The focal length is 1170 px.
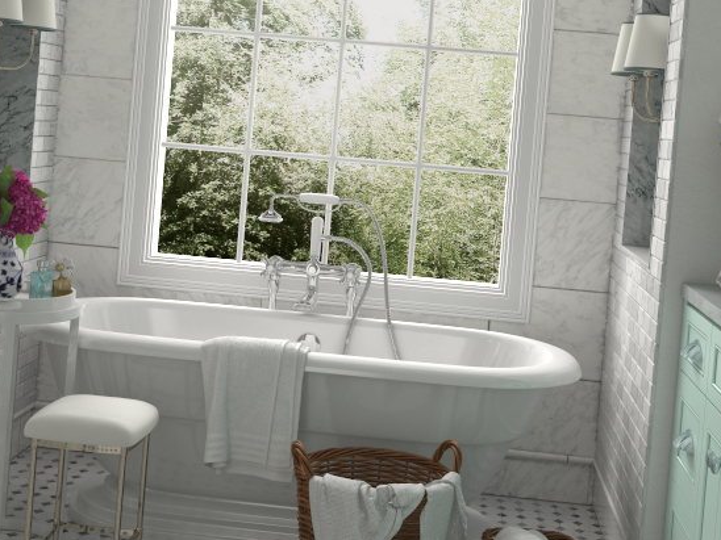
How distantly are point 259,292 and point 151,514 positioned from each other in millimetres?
1163

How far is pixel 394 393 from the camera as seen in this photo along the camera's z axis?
4124 millimetres

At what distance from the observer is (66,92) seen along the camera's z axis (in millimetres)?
5160

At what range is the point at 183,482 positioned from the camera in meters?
4.36

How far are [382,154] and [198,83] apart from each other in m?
1.75

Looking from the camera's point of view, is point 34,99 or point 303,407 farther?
point 34,99

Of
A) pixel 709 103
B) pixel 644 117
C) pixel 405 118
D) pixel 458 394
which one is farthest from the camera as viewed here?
pixel 405 118

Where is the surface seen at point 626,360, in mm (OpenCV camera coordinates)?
(1001, 337, 4435)

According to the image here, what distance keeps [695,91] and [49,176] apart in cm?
285

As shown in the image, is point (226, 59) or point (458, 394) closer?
point (458, 394)

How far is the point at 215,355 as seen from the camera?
4072 millimetres

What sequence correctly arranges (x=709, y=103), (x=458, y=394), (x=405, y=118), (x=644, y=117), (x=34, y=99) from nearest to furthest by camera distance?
1. (x=709, y=103)
2. (x=458, y=394)
3. (x=644, y=117)
4. (x=34, y=99)
5. (x=405, y=118)

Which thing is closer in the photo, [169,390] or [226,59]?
[169,390]

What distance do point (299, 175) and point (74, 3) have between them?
520cm

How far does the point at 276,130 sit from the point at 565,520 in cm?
593

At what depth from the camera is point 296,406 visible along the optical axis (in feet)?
13.3

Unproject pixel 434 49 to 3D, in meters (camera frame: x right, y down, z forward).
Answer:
(0.32, -0.96, 5.02)

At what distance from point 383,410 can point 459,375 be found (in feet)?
1.01

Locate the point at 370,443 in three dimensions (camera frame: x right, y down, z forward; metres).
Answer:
(0.04, 0.61, 4.22)

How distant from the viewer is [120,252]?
5.22 m

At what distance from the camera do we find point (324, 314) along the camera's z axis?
493 centimetres

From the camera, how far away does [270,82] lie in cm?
1016

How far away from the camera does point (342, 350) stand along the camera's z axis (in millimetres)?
4884
